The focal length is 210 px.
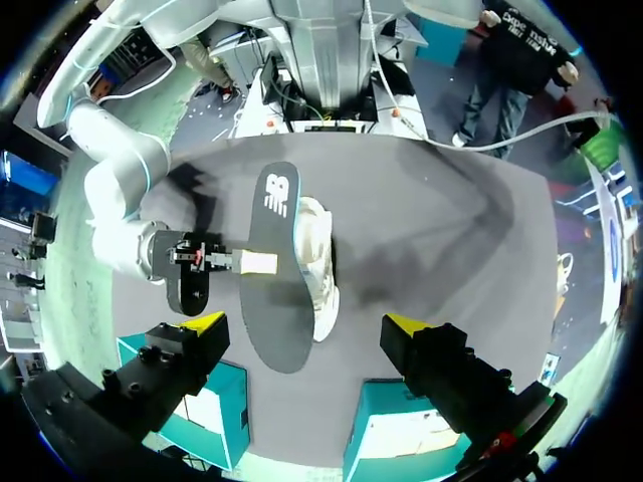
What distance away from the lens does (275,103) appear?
0.824 meters

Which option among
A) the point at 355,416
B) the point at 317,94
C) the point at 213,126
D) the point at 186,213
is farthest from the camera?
the point at 213,126

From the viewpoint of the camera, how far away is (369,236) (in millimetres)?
464

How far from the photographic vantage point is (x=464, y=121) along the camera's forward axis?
1059mm

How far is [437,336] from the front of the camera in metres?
0.070

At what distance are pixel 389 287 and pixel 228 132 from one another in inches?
66.04

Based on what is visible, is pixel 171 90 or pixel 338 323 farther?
pixel 171 90

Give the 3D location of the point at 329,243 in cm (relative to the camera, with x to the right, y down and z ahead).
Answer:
(2.7, 0.6, 37.6)

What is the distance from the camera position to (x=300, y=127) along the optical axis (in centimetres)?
77.8

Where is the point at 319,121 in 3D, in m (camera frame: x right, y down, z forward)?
(0.025, -0.488, 0.776)

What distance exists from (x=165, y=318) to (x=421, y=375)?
0.668m

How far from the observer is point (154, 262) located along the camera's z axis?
0.759 feet

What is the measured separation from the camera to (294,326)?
0.740 ft

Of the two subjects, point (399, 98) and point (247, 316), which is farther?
point (399, 98)

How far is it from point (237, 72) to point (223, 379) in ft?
4.781

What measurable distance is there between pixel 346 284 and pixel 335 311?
0.216 feet

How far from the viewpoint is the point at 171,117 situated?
1675mm

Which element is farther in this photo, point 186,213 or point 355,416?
point 186,213

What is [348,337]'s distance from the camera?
1.408 ft

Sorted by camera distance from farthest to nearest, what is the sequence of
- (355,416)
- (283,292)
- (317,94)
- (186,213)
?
1. (317,94)
2. (186,213)
3. (355,416)
4. (283,292)

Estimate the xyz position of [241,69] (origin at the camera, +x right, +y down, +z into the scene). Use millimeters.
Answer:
(-428, -1010, 905)

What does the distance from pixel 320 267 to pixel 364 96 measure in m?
0.859

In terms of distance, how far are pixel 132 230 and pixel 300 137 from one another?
0.465m
